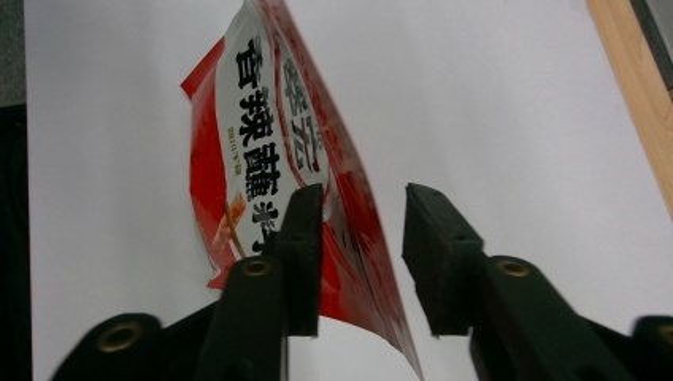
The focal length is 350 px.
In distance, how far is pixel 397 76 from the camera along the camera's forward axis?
0.961 feet

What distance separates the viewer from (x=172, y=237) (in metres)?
0.233

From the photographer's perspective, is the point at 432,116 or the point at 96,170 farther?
the point at 432,116

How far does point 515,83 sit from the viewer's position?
0.312 metres

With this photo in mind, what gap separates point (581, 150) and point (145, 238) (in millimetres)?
363

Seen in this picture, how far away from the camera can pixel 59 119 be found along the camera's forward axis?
0.238m

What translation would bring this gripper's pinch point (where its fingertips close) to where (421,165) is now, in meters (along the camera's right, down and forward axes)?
(0.060, -0.026, 0.164)

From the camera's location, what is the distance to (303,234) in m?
0.075

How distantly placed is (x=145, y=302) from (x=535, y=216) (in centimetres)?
29.8

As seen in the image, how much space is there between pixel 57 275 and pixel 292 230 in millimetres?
220

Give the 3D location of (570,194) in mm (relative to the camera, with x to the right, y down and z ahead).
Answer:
(201, 4, 294)

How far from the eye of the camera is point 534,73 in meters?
0.318

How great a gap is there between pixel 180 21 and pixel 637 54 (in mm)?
460

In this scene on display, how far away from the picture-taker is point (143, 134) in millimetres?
245

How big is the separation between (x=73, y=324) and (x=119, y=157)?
0.110 meters

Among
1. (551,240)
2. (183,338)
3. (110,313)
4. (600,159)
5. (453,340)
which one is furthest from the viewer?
(600,159)

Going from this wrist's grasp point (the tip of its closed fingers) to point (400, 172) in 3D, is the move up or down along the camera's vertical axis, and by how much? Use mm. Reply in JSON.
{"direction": "up", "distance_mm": 21}

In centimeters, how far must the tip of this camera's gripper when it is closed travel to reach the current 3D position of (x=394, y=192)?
15.9

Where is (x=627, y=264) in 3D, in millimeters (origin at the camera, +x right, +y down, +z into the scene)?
(244, 62, 286)

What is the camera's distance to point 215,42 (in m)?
0.271

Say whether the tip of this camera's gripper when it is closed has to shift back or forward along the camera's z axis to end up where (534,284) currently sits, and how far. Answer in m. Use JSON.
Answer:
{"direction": "back", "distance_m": 0.048}

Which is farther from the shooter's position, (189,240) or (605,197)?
(605,197)

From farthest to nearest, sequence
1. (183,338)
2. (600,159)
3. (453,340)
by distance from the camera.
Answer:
(600,159) → (453,340) → (183,338)

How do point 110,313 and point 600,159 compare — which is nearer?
point 110,313

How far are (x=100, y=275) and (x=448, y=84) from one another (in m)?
0.300

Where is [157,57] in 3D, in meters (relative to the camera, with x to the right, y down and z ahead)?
(-0.135, -0.100, 0.260)

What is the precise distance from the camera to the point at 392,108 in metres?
0.285
